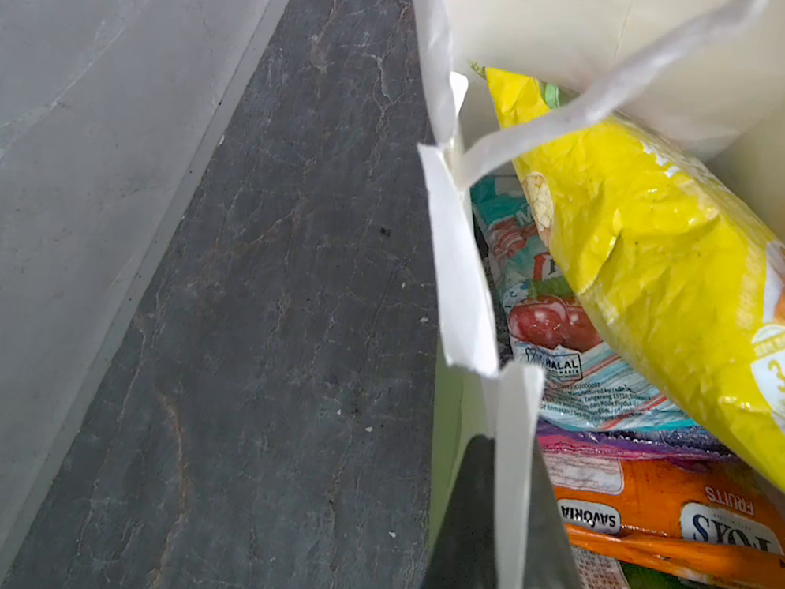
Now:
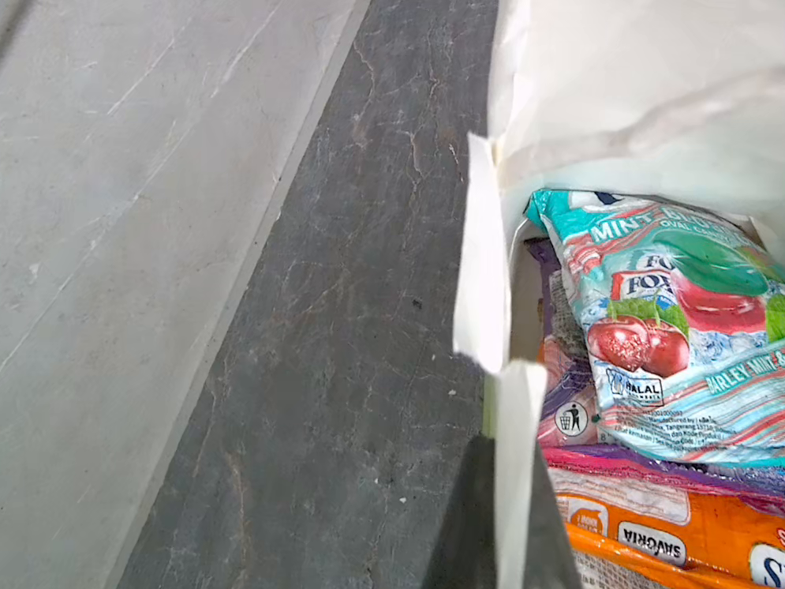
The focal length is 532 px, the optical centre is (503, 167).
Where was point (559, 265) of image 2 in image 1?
moved
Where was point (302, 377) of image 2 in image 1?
[251, 310]
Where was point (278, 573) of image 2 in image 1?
[225, 514]
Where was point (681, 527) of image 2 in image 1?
moved
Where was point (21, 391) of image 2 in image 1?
out of view
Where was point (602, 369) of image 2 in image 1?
moved
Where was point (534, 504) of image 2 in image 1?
on the gripper
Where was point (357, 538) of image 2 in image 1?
[317, 472]
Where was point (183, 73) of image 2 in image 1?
out of view
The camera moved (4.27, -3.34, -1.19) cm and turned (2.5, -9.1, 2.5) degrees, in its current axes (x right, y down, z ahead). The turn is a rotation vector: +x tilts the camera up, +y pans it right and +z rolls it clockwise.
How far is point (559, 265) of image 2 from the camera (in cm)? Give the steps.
Match in image 1: it moved, so can't triangulate
Depth by eye ~ 22.2 cm
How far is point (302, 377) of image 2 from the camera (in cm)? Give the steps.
Match in image 1: (251, 310)
Lens distortion: small, but non-square pixels can throw off triangulation
Depth by eye ~ 42.1 cm
